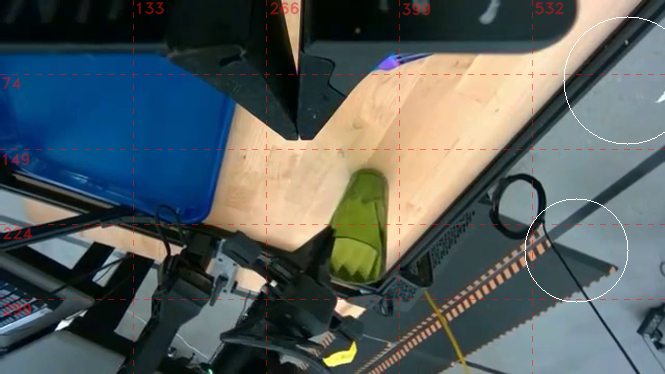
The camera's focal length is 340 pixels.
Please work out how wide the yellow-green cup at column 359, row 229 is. 7.3 cm
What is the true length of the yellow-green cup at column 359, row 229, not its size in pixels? 17.0 cm
